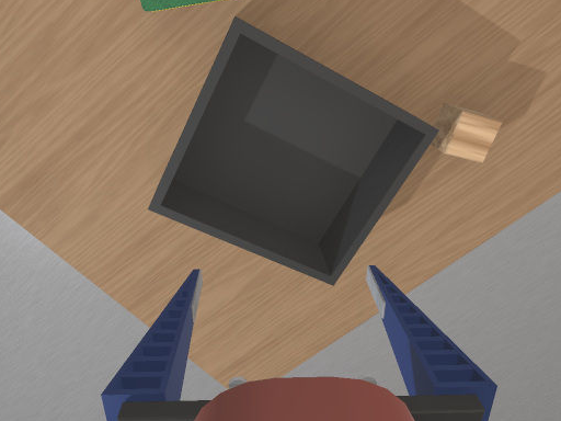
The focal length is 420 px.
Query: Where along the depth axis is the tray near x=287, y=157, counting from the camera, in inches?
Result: It's 12.0 inches away.
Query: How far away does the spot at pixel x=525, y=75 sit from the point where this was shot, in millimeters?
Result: Approximately 300 millimeters.
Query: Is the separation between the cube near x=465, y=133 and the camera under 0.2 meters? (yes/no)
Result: No.
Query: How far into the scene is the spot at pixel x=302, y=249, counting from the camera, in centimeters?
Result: About 31.4 centimeters.
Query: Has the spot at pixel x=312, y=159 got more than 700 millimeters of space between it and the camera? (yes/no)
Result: No.
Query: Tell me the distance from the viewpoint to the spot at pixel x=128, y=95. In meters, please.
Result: Around 0.277 meters.
